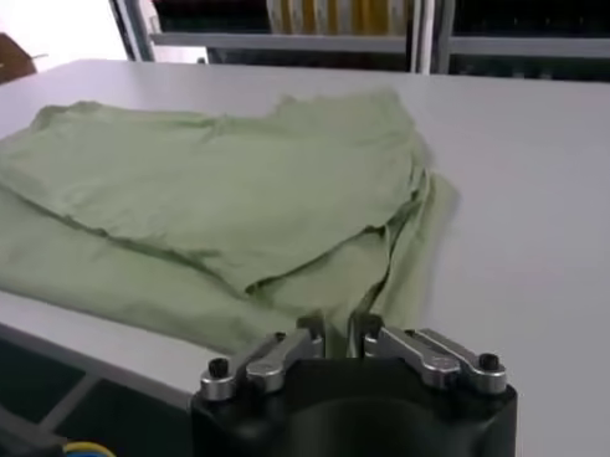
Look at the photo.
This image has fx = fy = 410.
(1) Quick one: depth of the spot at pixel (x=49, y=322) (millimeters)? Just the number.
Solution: 305
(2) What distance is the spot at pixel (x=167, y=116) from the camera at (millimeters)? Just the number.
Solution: 575
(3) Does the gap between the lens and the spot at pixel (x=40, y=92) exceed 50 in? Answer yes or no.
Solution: no
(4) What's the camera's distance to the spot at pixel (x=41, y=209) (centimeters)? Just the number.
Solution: 42.0
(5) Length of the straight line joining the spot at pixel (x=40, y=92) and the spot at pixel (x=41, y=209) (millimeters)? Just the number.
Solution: 448
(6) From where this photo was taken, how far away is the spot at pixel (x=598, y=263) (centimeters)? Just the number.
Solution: 28.5
